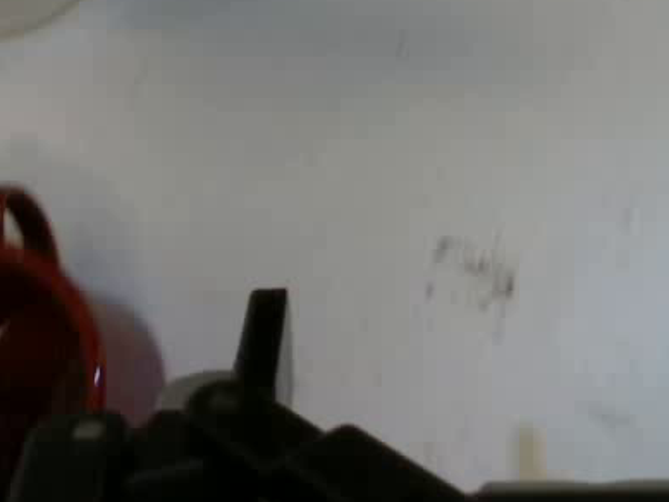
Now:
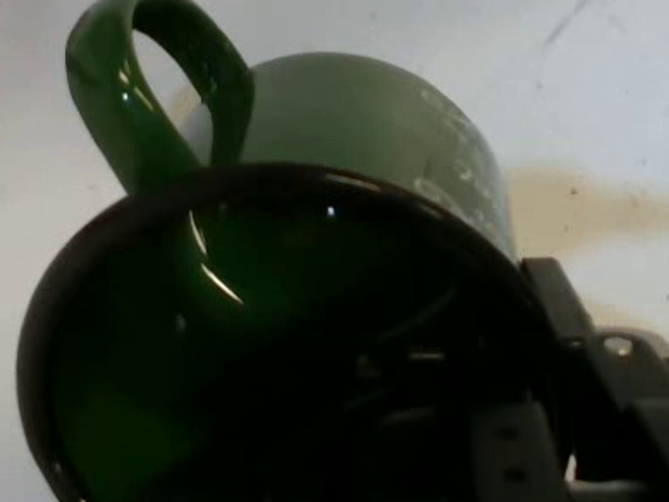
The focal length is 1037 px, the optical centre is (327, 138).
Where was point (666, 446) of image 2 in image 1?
on the gripper
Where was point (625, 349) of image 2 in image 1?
on the gripper
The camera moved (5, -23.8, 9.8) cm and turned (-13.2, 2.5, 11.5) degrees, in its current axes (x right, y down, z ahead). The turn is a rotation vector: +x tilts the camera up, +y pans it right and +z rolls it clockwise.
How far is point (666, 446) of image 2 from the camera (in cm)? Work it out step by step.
Same point in image 1: it moves with the camera, so can't triangulate
Depth by eye ≈ 10.6 cm
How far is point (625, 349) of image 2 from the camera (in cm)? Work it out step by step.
Same point in image 1: it moves with the camera, so can't triangulate
Depth by eye ≈ 13.9 cm
